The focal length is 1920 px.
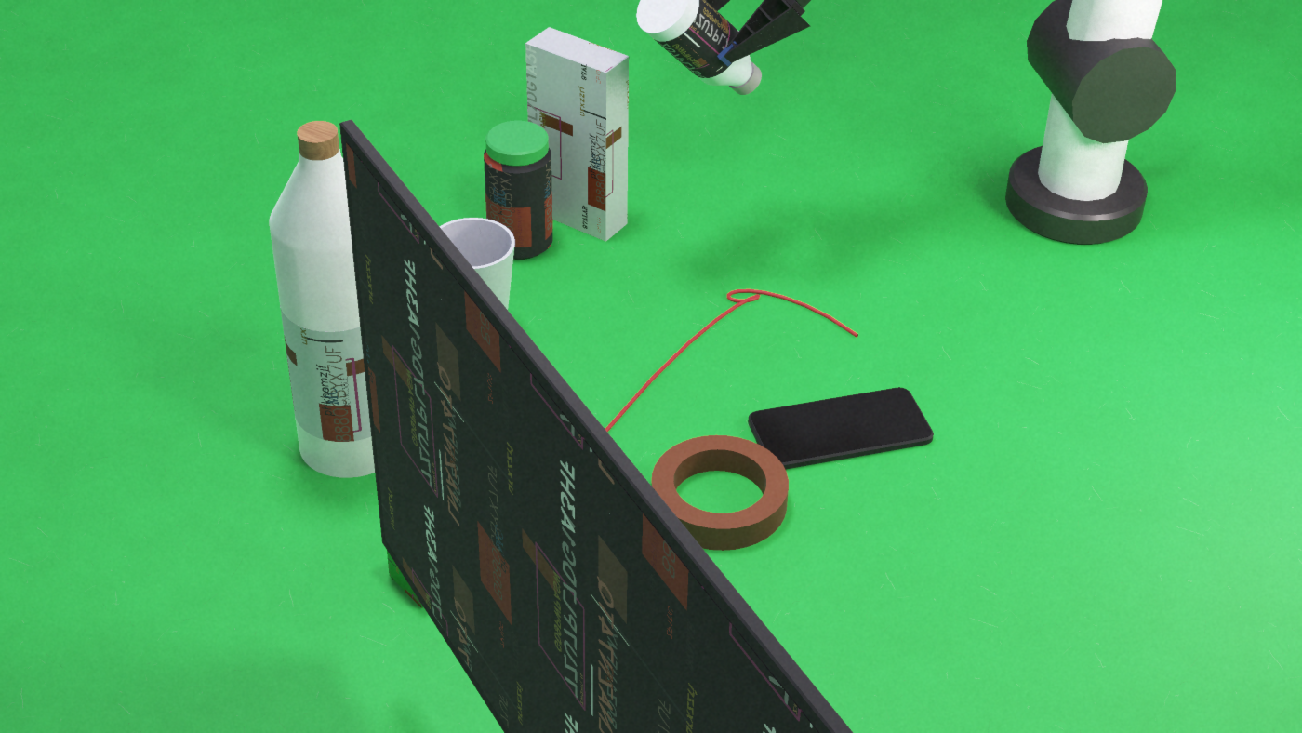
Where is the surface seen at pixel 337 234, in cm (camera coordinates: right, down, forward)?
(-23.7, -9.9, 145.2)

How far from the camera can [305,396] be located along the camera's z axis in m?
1.555

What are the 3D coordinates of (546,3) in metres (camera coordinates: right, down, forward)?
(-0.121, -0.420, 2.224)

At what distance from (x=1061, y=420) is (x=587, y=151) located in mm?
505

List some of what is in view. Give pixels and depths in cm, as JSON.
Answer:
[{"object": "box", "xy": [582, 127], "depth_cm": 179.8}, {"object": "jar", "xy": [520, 184], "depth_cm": 177.8}]

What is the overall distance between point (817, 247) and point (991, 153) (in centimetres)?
25.8

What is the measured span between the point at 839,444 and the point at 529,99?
1.510ft

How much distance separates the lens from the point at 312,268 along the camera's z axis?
57.60 inches

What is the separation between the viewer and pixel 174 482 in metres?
1.593

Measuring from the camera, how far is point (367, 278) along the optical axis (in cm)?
118.7

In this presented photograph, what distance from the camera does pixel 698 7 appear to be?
1646mm

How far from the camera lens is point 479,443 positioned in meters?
1.089

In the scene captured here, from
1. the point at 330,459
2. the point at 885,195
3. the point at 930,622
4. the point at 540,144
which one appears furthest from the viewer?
the point at 885,195

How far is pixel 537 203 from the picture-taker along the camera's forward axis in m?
1.798

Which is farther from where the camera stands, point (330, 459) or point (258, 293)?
point (258, 293)

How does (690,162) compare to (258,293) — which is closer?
(258,293)

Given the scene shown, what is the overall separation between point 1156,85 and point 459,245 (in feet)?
2.159

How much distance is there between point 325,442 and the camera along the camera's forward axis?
1.578 m
